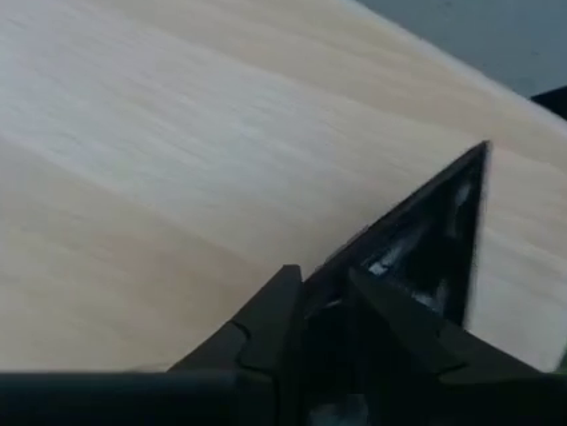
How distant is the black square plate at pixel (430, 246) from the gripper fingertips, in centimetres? 3 centimetres
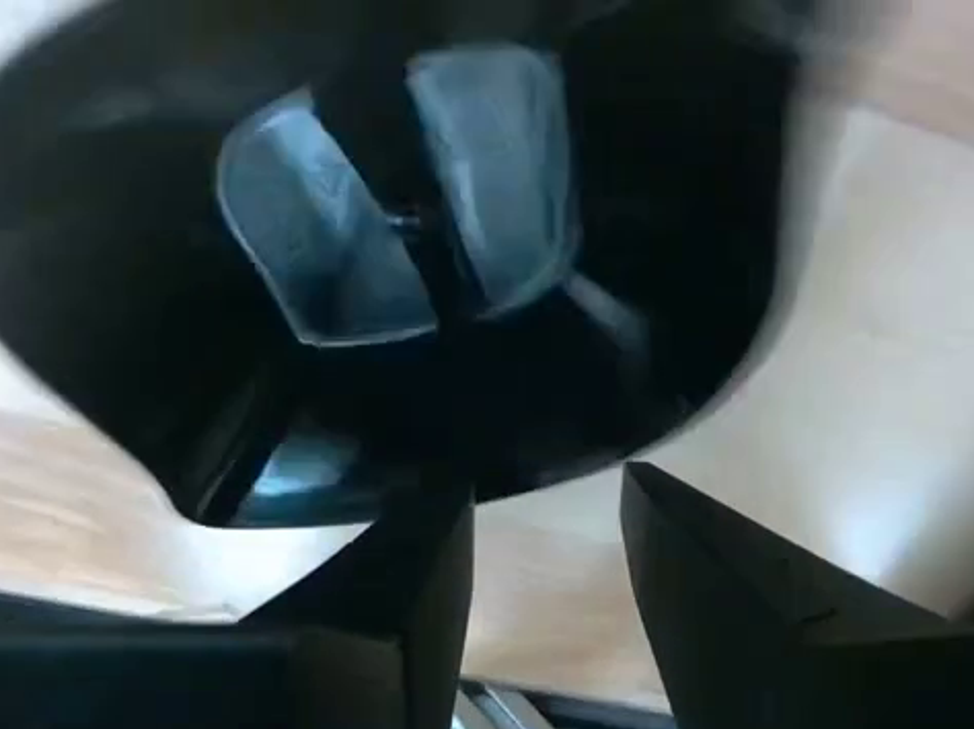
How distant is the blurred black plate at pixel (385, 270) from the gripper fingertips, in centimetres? 4 centimetres
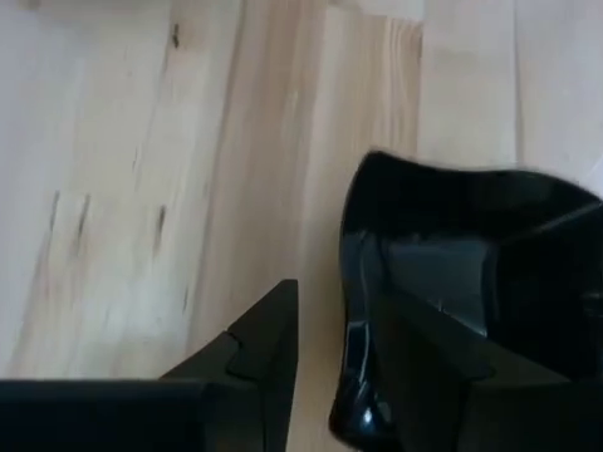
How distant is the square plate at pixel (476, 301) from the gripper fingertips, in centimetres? 6 centimetres
